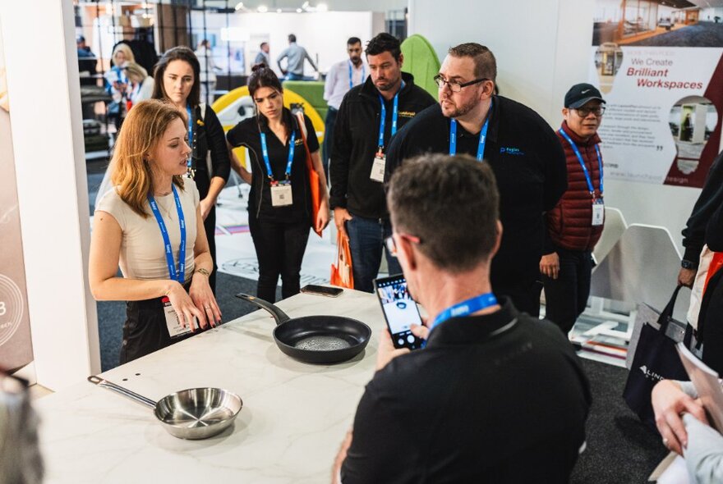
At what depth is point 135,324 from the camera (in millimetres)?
2283

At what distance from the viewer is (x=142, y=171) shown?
224 centimetres

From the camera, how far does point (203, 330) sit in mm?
2355

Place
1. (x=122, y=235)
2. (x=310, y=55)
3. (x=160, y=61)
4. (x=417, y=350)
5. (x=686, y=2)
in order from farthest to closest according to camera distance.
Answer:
1. (x=310, y=55)
2. (x=686, y=2)
3. (x=160, y=61)
4. (x=122, y=235)
5. (x=417, y=350)

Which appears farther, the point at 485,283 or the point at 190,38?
the point at 190,38

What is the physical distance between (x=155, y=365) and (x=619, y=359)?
9.66ft

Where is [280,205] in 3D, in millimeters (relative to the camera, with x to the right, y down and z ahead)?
(-411, -186, 3535)

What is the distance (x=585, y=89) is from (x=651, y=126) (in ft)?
3.24

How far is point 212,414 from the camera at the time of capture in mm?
1627

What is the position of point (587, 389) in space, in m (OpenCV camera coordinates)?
(0.38, 0.25, 1.16)

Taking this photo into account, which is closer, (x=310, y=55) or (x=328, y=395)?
(x=328, y=395)

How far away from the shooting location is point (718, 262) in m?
2.35

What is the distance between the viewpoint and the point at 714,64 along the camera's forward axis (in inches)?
157

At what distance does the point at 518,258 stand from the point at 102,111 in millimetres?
8450

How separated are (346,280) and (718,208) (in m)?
1.84

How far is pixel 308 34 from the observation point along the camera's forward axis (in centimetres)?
932

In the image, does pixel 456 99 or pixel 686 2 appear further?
pixel 686 2

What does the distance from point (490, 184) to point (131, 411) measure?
1.06m

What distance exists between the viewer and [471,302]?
3.54 feet

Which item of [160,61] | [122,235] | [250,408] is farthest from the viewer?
[160,61]

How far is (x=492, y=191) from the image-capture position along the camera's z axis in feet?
3.64

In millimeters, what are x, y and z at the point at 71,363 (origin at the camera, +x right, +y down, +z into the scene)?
(-1412, 593, 3381)

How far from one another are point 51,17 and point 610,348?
11.3 feet
